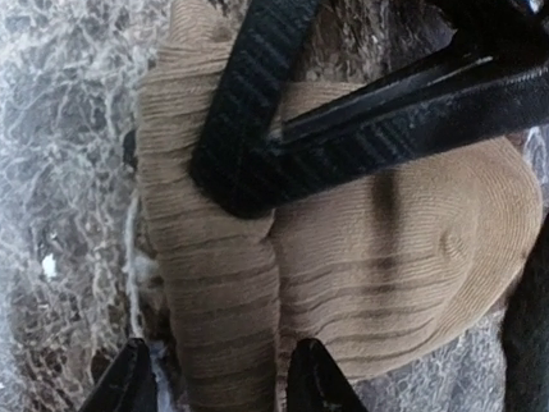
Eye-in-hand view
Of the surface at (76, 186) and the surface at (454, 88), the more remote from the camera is the surface at (76, 186).
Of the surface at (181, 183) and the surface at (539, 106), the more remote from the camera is the surface at (181, 183).
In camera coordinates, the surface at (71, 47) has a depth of 8.3cm.
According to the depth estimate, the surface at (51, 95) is 8.3cm from the camera.
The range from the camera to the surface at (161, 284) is 9.8cm.
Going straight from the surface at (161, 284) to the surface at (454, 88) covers 7.4cm.
